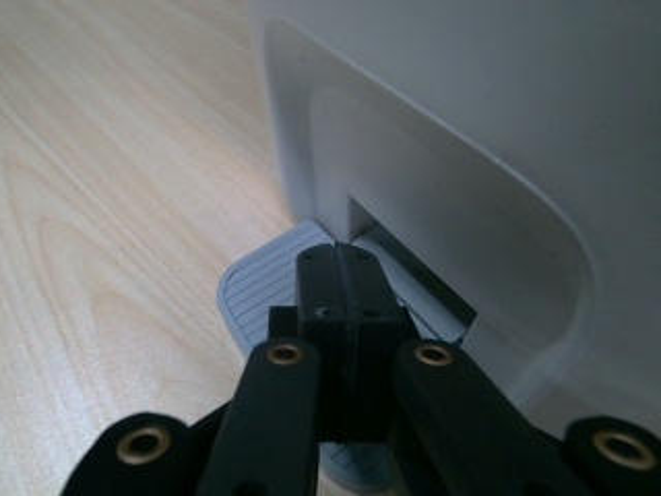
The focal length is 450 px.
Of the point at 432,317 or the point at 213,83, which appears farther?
the point at 213,83

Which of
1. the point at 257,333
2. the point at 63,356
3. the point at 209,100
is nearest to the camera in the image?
the point at 257,333

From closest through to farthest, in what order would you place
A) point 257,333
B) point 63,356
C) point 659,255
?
point 659,255
point 257,333
point 63,356

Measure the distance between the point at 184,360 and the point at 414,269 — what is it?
0.212 ft

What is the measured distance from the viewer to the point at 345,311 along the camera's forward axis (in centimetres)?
7.9

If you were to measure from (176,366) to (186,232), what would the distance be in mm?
46

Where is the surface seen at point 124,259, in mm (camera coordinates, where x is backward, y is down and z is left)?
(-137, 4, 65)

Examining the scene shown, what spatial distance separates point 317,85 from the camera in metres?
0.090

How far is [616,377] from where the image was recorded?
0.064 meters

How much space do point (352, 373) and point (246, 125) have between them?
0.126m

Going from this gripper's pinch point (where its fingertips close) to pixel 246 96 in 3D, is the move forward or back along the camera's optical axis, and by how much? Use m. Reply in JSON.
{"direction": "forward", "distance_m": 0.075}

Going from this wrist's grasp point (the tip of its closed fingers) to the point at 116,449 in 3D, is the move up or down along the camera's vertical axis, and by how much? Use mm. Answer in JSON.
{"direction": "down", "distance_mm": 16}

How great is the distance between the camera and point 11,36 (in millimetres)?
225

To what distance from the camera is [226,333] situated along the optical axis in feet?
0.393

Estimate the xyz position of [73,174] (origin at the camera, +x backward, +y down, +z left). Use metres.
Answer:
(-0.160, -0.028, 0.097)

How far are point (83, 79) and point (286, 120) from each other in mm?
148

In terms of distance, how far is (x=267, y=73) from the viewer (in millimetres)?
97

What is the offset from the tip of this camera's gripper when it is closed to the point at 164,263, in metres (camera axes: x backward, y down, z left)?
(-0.023, -0.004, 0.050)

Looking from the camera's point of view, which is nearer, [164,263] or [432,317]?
[432,317]

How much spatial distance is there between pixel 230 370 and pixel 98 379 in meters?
0.036

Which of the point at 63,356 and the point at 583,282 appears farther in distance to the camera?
the point at 63,356

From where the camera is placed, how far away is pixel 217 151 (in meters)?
0.166

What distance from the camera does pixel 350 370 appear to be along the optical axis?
7.7 centimetres

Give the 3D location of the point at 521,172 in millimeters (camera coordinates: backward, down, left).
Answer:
(-55, -9, -22)

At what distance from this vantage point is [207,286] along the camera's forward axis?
0.430 ft

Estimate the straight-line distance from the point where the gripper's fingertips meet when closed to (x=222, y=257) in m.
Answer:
0.041
